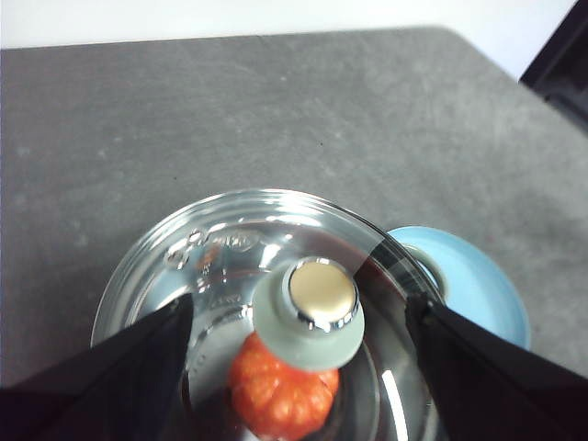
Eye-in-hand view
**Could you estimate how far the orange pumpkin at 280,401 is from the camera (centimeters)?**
The depth is 26.2 cm.

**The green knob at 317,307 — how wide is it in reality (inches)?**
Best guess: 2.5 in.

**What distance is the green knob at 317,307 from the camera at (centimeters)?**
I'd say 22.7 cm.

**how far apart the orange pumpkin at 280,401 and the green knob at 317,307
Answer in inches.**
I get 3.1 in.

